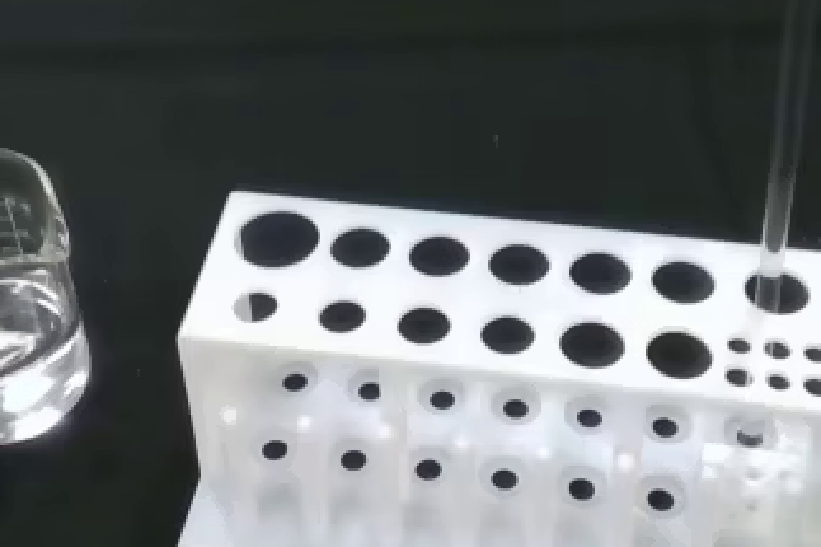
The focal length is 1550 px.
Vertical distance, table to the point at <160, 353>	0.0 centimeters
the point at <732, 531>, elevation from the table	2.6 centimeters
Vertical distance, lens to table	49.3 centimeters
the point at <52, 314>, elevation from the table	4.8 centimeters
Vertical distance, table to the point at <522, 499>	3.2 centimeters
